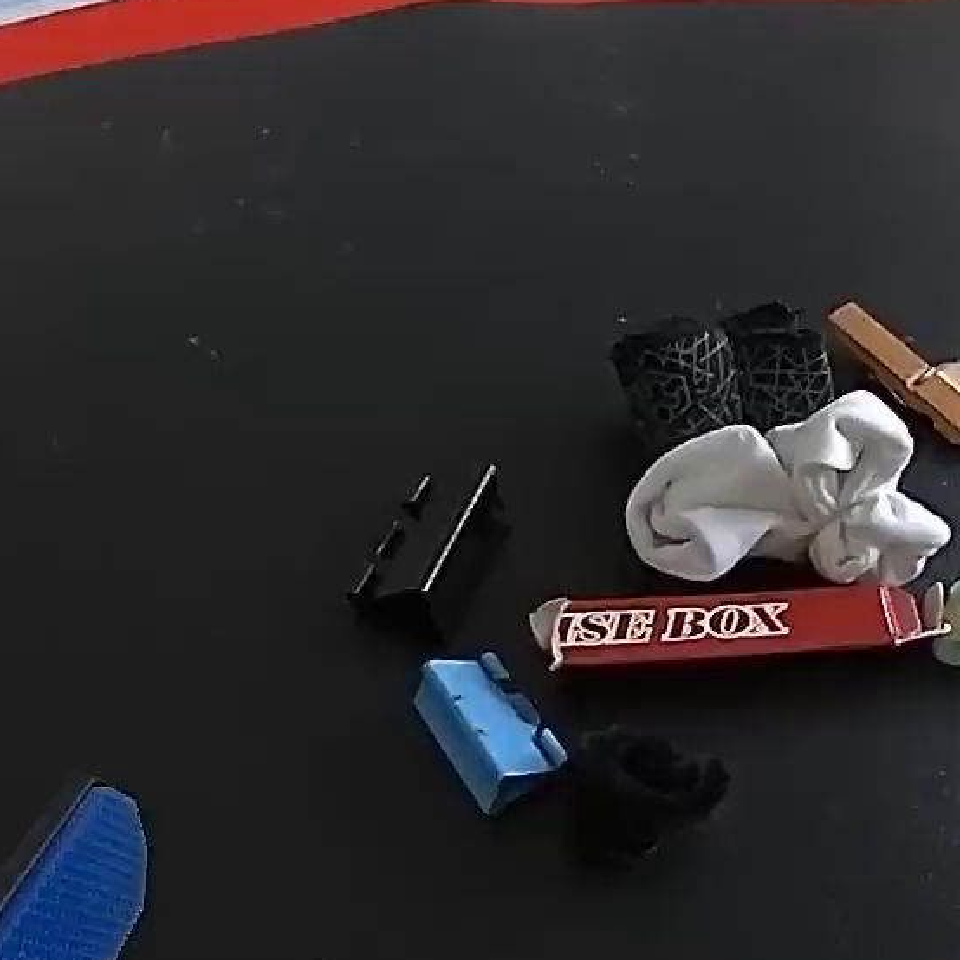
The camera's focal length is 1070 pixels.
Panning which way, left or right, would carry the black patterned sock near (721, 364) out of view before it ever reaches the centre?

left

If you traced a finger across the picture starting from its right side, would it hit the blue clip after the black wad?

yes

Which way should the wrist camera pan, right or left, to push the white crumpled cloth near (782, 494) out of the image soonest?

left

